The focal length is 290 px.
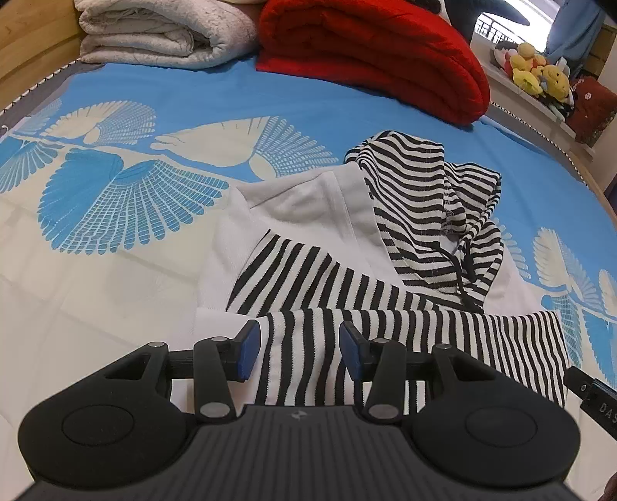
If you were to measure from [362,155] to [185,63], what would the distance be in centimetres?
49.8

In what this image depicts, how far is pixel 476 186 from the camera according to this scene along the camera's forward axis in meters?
0.341

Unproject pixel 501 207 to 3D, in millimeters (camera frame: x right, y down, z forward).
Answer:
(361, -90, 421)

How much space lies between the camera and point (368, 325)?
0.213 metres

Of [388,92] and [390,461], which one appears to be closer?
[390,461]

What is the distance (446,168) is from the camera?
367 mm

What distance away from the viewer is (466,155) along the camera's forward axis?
0.504 metres

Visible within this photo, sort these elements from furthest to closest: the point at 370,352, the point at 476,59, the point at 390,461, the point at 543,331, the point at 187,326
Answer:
the point at 476,59, the point at 543,331, the point at 187,326, the point at 370,352, the point at 390,461

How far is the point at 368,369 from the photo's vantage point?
0.317ft

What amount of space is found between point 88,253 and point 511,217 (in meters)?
0.624

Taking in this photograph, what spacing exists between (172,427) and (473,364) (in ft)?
0.289

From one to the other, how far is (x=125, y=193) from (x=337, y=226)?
0.243 m

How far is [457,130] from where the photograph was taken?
57.5 cm

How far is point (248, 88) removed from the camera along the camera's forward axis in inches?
18.91

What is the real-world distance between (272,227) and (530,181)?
66.5 cm

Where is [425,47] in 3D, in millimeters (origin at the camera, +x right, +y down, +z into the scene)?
(257, -437, 437)

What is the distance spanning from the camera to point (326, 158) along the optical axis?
1.241ft

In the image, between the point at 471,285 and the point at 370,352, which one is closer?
the point at 370,352

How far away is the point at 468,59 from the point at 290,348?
66.9 cm

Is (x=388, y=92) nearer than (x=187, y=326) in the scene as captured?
No

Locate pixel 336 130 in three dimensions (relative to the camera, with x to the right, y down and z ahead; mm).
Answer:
(56, -208, 433)

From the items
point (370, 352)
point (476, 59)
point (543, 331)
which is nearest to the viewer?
point (370, 352)

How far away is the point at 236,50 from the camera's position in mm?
504
